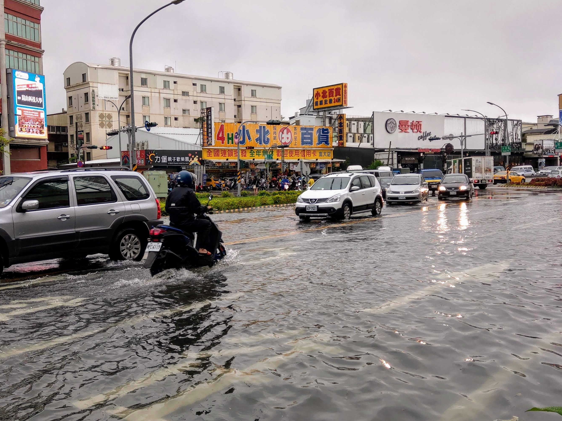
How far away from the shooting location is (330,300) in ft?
24.2

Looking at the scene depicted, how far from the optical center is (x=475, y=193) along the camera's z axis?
1602 inches

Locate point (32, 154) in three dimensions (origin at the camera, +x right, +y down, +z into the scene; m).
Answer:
(-24.36, -5.49, 53.53)

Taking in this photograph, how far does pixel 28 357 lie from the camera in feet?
16.6

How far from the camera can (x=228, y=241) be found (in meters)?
13.5

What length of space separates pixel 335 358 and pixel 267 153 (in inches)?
1516

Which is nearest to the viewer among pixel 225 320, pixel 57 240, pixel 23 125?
pixel 225 320

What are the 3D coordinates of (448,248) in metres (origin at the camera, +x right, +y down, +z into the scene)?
(3.63, 0.82, 12.29)

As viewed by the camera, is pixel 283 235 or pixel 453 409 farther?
pixel 283 235

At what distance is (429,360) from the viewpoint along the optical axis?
507 cm

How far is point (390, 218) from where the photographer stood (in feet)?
66.3

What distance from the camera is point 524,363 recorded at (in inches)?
198

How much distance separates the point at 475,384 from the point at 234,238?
1014 centimetres

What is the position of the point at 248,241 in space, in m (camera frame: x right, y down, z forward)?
(-0.80, 0.76, 13.75)

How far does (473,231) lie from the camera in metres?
15.7

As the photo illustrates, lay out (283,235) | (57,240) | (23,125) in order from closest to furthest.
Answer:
(57,240), (283,235), (23,125)

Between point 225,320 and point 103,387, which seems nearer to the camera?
point 103,387

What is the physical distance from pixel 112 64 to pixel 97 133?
12581mm

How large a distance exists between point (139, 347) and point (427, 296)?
402 cm

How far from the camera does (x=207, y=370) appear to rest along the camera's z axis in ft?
15.7

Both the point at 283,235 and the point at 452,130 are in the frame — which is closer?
the point at 283,235

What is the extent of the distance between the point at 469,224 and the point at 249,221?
24.6ft

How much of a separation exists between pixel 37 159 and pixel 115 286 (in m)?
50.9
